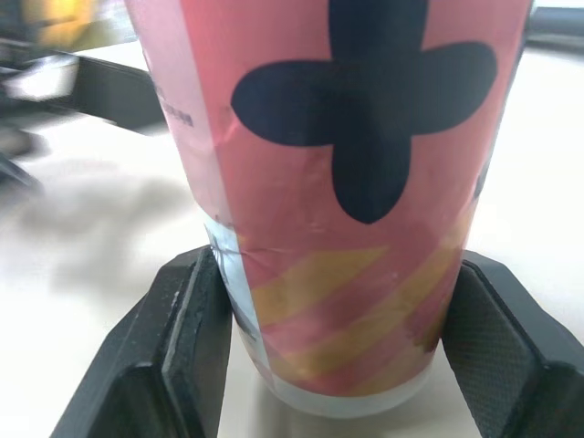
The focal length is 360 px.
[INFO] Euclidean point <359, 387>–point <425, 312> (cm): 2.1
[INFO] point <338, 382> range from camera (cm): 7.1
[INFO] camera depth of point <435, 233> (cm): 5.7
